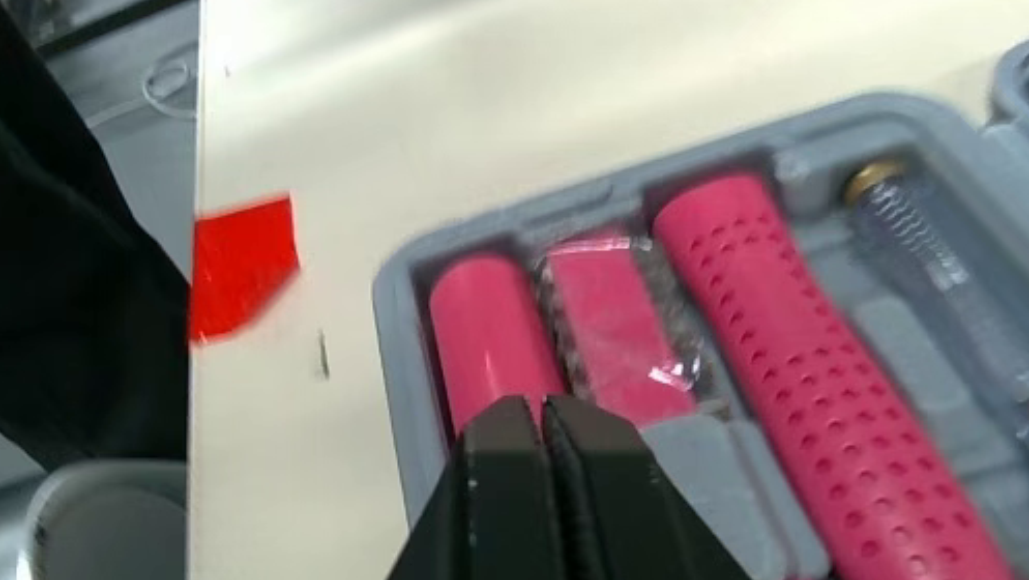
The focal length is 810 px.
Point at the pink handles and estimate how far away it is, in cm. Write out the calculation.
Position in the image: (777, 392)
Edge pixels: (792, 482), (913, 413)
Span in the image = √((913 − 792)² + (482 − 413)²) = 139 px
Physical span ≈ 2.1 cm
Depth = focal length × physical span ÷ span in the image = 810 × 2.1 ÷ 139 = 12.2 cm
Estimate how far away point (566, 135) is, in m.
0.20
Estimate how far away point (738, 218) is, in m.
0.15
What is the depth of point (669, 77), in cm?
19.8
